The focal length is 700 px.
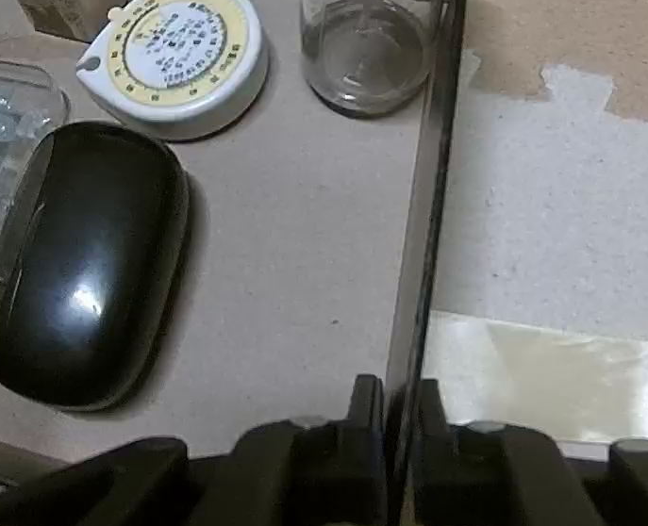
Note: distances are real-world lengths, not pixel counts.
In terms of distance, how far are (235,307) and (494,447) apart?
120 millimetres

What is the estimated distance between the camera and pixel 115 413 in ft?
0.63

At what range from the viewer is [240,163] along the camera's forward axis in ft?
0.70

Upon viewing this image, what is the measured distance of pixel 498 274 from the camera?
8.05 inches

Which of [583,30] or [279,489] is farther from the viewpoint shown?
[583,30]

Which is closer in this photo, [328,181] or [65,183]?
[65,183]

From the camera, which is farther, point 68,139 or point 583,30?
point 583,30

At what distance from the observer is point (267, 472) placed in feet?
0.27

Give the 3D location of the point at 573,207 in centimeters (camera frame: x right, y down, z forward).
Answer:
(7.8, -1.7, 21.0)

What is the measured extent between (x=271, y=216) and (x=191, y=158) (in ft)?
0.10

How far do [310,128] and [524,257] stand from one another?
7.7 cm

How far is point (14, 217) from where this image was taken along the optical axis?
0.590ft

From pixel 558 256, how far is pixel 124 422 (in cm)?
13.8

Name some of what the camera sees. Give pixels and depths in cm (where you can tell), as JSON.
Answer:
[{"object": "round tape measure", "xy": [184, 57], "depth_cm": 20.3}, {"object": "tape strip", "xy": [604, 397], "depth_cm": 18.9}, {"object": "black mouse", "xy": [88, 265], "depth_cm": 17.4}, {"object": "black open box", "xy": [432, 169]}]

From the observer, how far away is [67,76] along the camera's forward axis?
0.735 ft

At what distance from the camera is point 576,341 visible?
19.5 centimetres

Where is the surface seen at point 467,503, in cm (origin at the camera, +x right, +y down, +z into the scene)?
(1.8, 3.2, 8.9)

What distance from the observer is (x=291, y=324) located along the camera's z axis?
0.653ft
